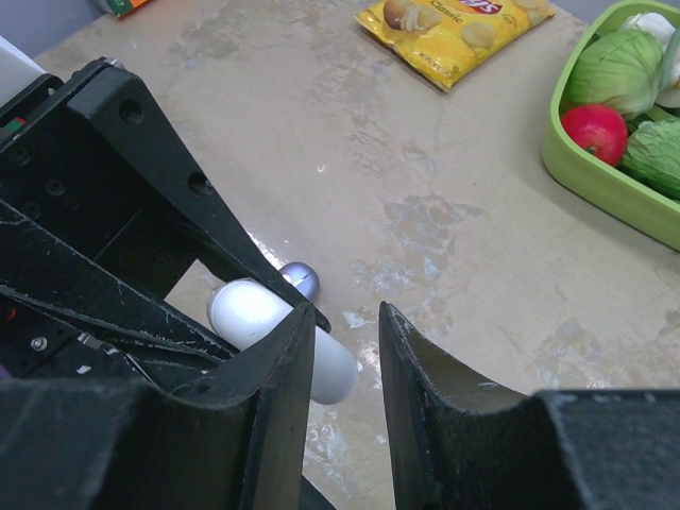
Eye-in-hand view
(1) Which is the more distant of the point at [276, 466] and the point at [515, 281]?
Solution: The point at [515, 281].
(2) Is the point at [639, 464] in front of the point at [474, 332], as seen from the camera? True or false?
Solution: True.
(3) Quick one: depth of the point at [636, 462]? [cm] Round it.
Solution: It's about 3 centimetres away.
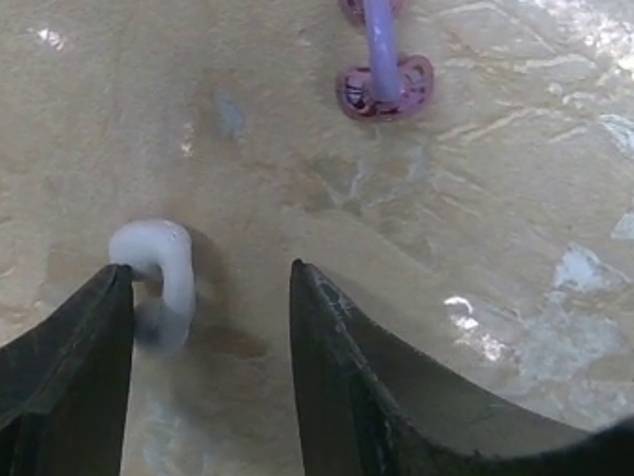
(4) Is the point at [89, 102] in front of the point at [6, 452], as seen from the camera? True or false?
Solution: False.
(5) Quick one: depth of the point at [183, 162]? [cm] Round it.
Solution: It's about 15 centimetres away.
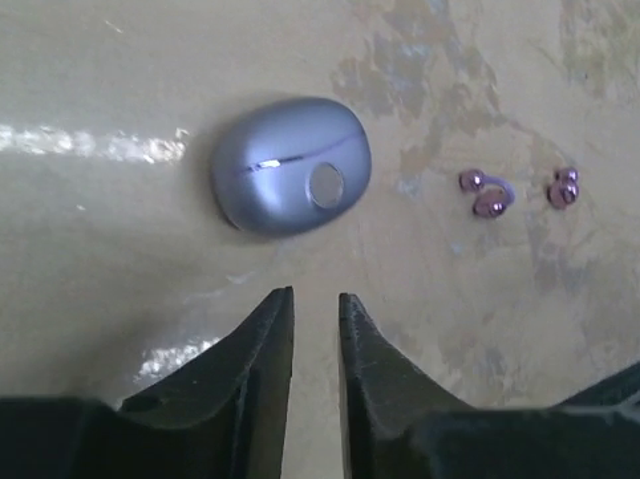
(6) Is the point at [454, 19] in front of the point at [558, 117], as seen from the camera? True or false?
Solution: True.
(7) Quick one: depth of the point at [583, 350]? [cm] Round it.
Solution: It's about 36 centimetres away.
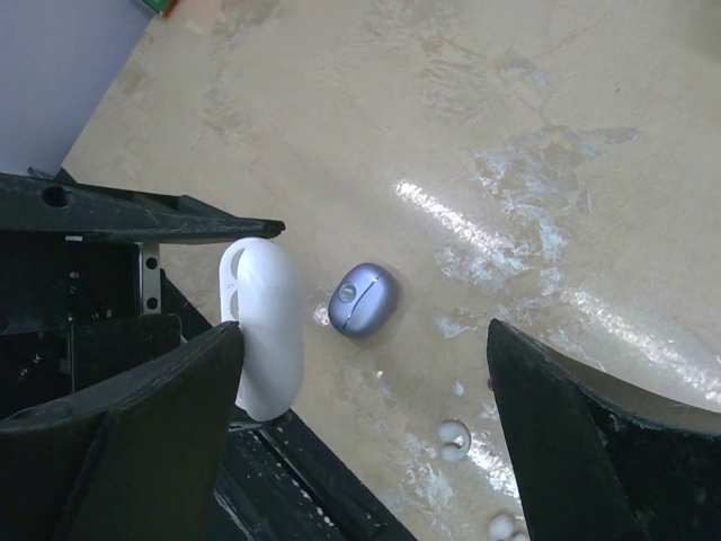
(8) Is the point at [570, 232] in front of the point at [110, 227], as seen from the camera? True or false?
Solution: False.
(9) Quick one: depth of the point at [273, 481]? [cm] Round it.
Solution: It's about 38 centimetres away.
